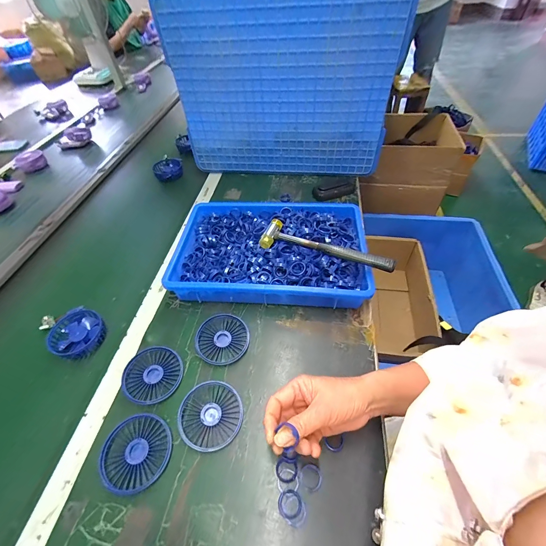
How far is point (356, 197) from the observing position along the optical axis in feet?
2.375

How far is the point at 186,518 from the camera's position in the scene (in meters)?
0.331

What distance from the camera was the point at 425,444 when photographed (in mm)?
254

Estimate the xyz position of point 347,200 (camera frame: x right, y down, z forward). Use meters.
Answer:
(0.192, -0.188, 0.717)

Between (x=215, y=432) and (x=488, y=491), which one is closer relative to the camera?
(x=488, y=491)

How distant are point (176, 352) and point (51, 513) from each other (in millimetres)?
233

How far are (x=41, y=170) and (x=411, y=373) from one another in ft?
4.117

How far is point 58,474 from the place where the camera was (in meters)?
0.367

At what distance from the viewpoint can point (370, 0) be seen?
50.8 centimetres

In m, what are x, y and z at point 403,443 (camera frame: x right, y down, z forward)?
(0.126, 0.164, 0.267)

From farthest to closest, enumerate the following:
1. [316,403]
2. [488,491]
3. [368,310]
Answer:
[368,310]
[316,403]
[488,491]

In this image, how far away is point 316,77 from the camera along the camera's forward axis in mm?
602

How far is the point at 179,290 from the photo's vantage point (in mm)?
492

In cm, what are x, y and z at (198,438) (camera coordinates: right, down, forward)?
(-10.1, 22.4, 37.6)

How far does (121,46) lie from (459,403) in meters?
2.186

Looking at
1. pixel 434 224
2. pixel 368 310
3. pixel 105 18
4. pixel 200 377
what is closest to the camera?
pixel 200 377

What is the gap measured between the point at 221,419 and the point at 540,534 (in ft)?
1.087

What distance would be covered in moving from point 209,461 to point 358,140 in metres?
0.737

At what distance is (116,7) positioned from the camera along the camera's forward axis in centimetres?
194.4

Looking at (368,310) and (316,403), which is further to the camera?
(368,310)

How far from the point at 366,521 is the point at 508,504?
8.40 inches

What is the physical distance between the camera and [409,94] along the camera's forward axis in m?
1.829

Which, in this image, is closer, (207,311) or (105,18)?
(207,311)
